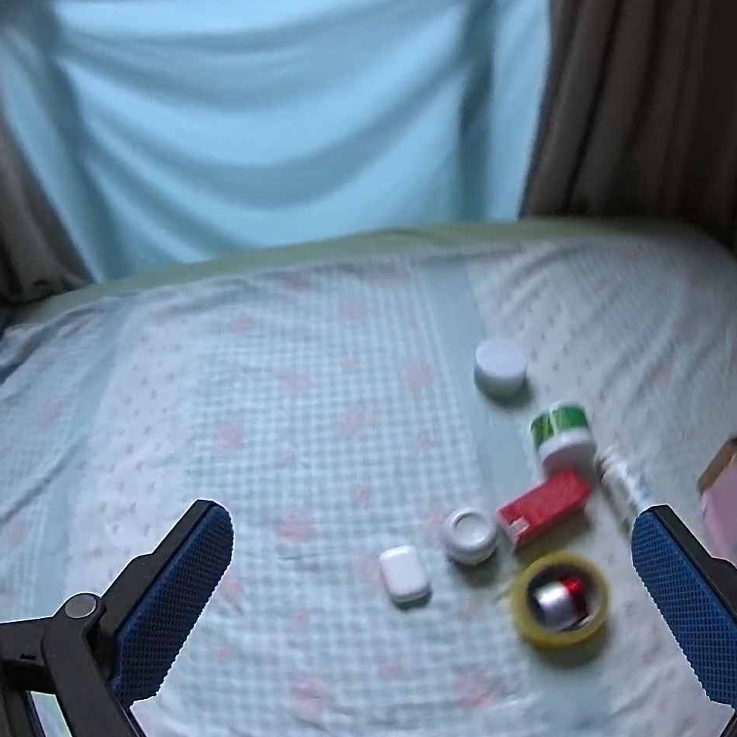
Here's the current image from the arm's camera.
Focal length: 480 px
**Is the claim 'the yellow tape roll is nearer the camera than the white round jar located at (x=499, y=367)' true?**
yes

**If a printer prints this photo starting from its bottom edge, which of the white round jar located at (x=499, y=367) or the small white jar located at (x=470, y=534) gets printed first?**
the small white jar

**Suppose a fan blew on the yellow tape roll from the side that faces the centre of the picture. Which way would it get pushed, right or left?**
right

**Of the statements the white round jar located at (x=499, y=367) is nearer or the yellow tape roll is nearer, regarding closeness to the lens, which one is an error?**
the white round jar is nearer

